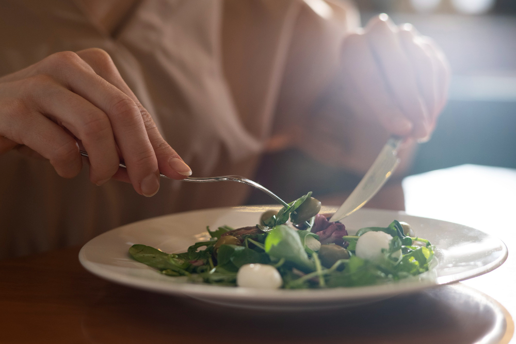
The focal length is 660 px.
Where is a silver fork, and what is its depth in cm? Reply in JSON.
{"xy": [220, 178], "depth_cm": 47.7}
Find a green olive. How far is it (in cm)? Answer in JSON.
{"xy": [332, 254], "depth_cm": 37.5}
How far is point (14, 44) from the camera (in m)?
0.66
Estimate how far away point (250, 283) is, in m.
0.34
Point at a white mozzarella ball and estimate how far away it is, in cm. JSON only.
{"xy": [258, 276], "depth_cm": 33.5}
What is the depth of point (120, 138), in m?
0.42
